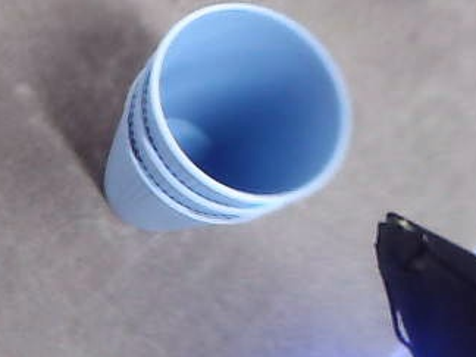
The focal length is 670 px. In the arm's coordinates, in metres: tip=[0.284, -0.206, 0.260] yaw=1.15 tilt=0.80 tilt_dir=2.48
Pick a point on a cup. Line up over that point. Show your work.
Cup: at (235, 125)
Spot straight below the gripper: (41, 350)
Error right in the picture ≈ 0.085 m
Error up in the picture ≈ 0.106 m
Picture right, in the arm's axes = (cos(yaw), sin(yaw)) = (cos(1.15), sin(1.15)) = (0.408, 0.913)
Picture up, in the arm's axes = (-sin(yaw), cos(yaw)) = (-0.913, 0.408)
Move = error right · picture right + error up · picture up = 0.085 · (0.408, 0.913) + 0.106 · (-0.913, 0.408) = (-0.062, 0.121) m
New position = tip + move = (0.284, -0.206) + (-0.062, 0.121) = (0.222, -0.085) m
Length of the move = √((-0.062)² + 0.121²) = 0.136 m
Lined up before the move (within 0.02 m)? 0.136 ≥ 0.02, so no
